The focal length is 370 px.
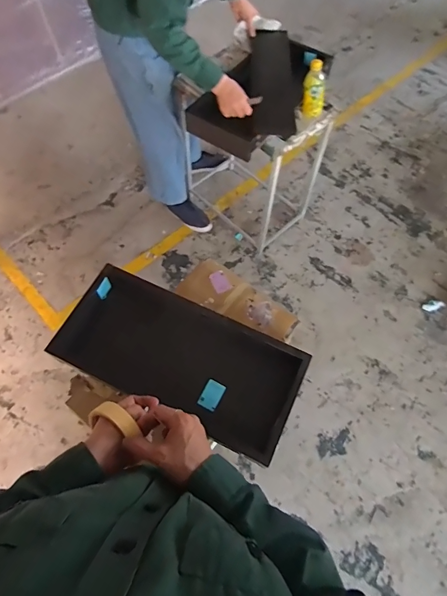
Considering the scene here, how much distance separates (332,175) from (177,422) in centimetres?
181.1

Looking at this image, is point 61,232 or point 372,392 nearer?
point 372,392

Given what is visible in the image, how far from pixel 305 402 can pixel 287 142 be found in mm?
964

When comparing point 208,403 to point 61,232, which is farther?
point 61,232

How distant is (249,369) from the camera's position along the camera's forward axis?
2.717 feet

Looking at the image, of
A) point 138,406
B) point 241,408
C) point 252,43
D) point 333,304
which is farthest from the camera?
point 333,304

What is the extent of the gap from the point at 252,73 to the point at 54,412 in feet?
4.680

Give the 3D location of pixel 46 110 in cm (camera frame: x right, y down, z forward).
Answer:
(-96.9, -102.8, 205.4)

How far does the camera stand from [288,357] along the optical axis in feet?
2.642

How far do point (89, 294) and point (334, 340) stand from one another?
1067mm

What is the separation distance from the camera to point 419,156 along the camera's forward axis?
80.05 inches

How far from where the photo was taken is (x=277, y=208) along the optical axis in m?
1.924

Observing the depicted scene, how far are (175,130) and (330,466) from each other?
140.0cm

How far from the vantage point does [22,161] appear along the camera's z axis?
6.610 ft

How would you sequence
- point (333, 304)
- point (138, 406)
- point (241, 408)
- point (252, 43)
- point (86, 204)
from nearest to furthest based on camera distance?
1. point (138, 406)
2. point (241, 408)
3. point (252, 43)
4. point (333, 304)
5. point (86, 204)

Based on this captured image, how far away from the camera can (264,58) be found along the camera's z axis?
1314mm

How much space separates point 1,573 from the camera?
0.753 feet

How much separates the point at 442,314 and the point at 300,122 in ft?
3.305

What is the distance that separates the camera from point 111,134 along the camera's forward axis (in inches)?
79.27

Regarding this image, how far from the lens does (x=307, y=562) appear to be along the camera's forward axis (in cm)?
37.4

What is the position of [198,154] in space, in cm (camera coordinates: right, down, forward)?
(-12.6, -71.3, 186.4)

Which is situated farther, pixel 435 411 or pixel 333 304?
pixel 333 304

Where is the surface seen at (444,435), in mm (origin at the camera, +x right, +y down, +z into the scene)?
(825, 514, 1399)
